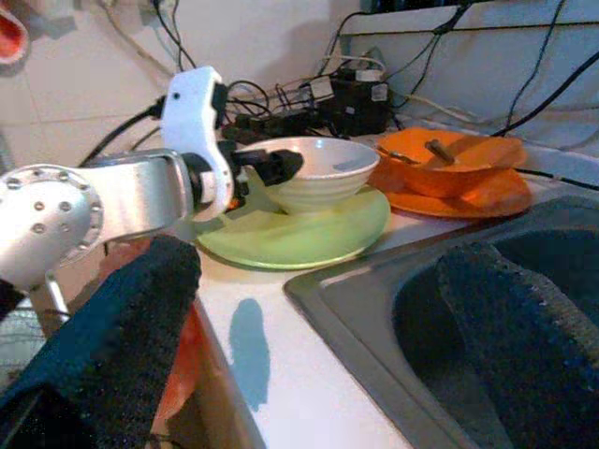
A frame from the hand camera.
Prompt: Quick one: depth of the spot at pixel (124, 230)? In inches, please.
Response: Approximately 9.1in

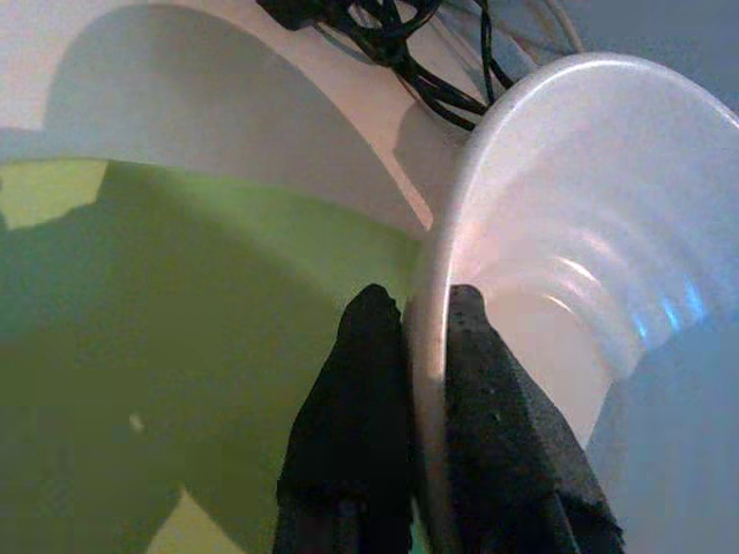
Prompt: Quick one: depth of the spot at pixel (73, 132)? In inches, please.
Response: Approximately 5.5in

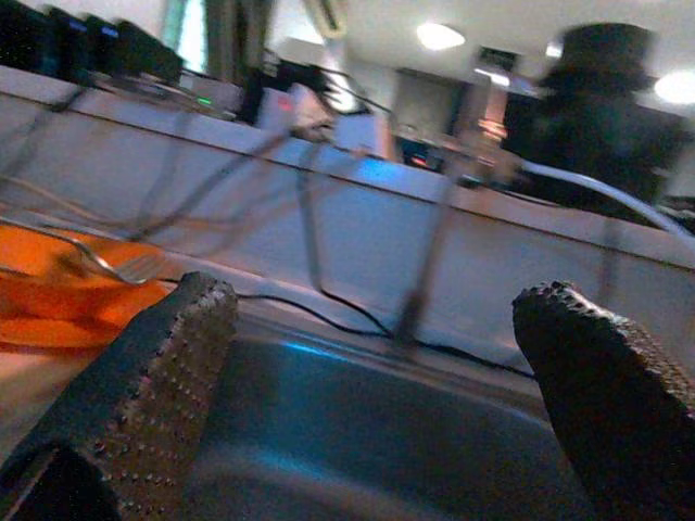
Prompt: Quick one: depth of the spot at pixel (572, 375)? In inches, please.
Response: Approximately 3.2in

